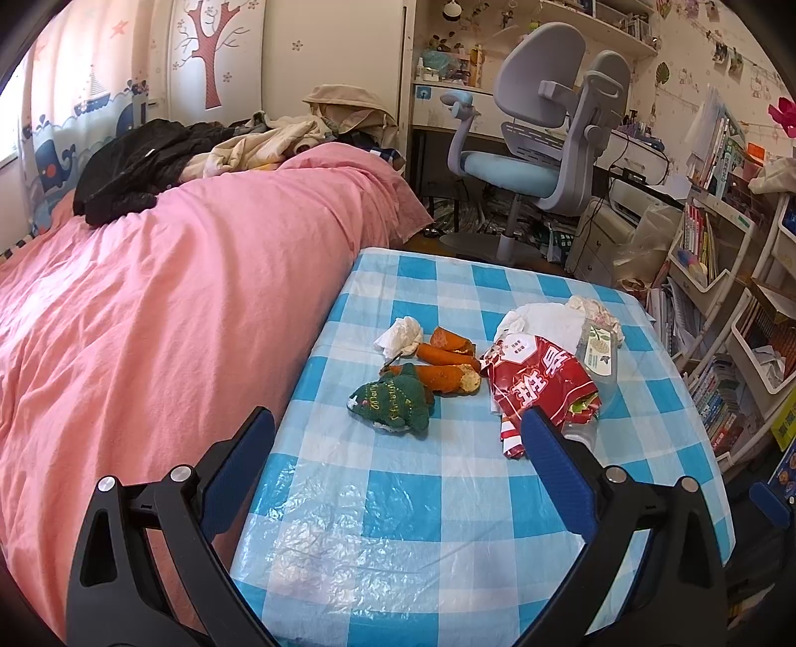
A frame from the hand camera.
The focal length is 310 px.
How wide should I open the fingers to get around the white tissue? about 3.7 centimetres
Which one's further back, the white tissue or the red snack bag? the white tissue
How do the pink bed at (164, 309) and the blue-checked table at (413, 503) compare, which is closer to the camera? the blue-checked table
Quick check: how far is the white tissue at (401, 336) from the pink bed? about 25.8 centimetres
